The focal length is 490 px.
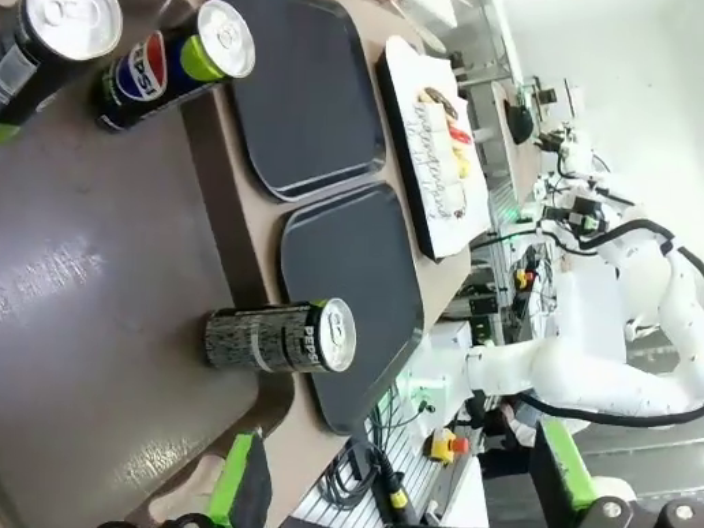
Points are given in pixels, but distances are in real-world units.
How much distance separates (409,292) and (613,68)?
4.32m

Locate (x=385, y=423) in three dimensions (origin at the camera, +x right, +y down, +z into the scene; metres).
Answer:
(0.068, 0.326, 0.976)

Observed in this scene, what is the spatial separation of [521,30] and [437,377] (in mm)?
4153

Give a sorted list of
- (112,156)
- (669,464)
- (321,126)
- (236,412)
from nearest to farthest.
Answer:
1. (112,156)
2. (236,412)
3. (321,126)
4. (669,464)

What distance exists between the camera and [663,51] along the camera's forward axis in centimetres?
358.2

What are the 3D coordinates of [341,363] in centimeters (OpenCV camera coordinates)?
(-0.7, 7.1, 34.9)

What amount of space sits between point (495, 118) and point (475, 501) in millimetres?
2074

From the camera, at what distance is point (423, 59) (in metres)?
0.93

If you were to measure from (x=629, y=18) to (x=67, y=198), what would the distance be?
4818mm

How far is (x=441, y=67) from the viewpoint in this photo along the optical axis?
1.02 meters

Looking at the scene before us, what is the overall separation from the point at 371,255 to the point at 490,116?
2.30 meters

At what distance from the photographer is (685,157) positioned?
3.86 m

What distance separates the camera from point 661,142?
394.4 centimetres

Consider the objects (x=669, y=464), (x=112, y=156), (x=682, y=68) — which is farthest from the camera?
(x=669, y=464)

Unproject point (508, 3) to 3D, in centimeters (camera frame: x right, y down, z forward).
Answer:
(144.9, -246.4, 405.9)

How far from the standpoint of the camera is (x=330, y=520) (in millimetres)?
760

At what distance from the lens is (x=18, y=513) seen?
222mm

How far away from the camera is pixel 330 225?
594 millimetres

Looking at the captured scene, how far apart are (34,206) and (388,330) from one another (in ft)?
1.67

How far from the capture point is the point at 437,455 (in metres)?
1.18

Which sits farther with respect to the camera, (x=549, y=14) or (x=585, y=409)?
(x=549, y=14)

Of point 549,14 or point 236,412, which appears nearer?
point 236,412
